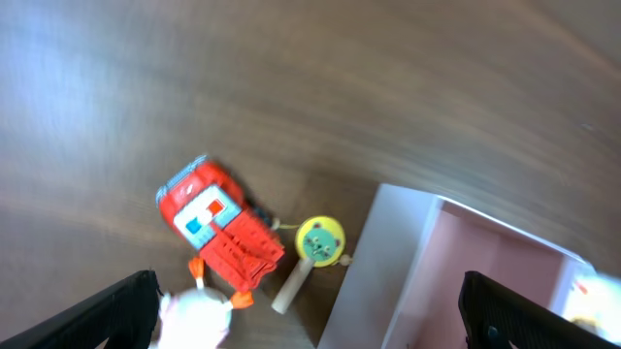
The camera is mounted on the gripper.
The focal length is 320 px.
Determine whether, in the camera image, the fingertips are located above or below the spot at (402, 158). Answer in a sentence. The fingertips appear below the spot at (402, 158) in the camera image.
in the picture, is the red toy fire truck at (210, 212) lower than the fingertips No.
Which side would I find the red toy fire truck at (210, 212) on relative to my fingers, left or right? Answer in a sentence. The red toy fire truck at (210, 212) lies to the gripper's left.
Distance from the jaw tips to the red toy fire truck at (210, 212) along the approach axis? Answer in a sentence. Looking down the gripper's axis, the fingertips are behind the red toy fire truck at (210, 212) by 4.5 inches.
